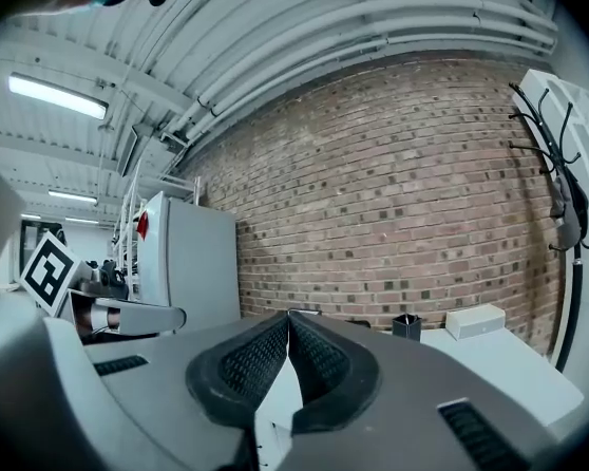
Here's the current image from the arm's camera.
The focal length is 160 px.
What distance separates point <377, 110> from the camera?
77 cm.
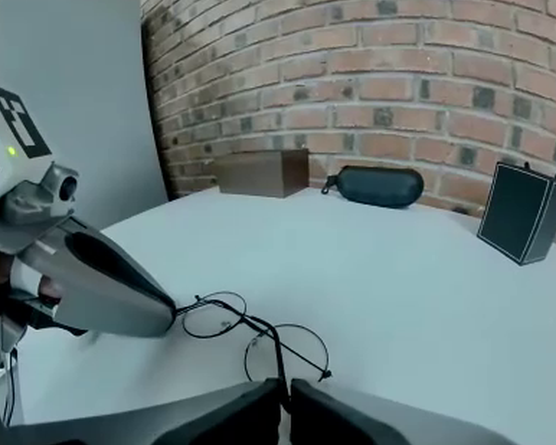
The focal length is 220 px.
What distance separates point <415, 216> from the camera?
35 cm.
